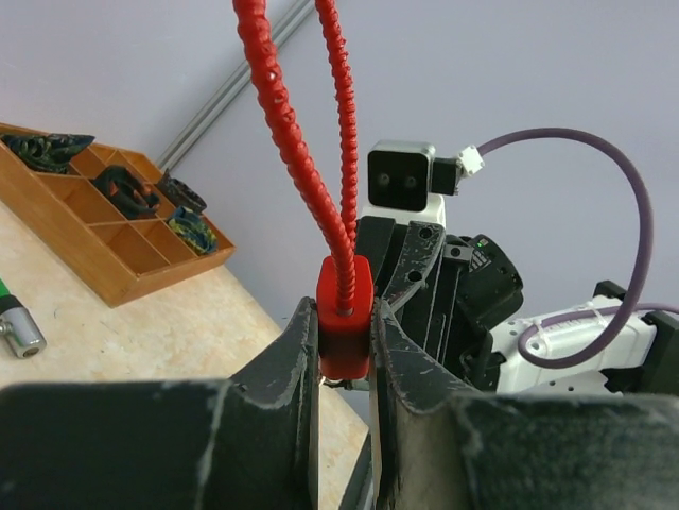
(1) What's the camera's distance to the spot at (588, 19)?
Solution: The spot at (588, 19) sits about 74 centimetres away.
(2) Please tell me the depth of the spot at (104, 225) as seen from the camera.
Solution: It's roughly 51 centimetres from the lens.
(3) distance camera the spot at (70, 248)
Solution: The depth is 47 centimetres.
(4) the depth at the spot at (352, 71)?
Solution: About 83 centimetres.
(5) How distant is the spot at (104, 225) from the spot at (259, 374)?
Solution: approx 52 centimetres
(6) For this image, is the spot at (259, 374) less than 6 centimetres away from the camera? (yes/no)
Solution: no
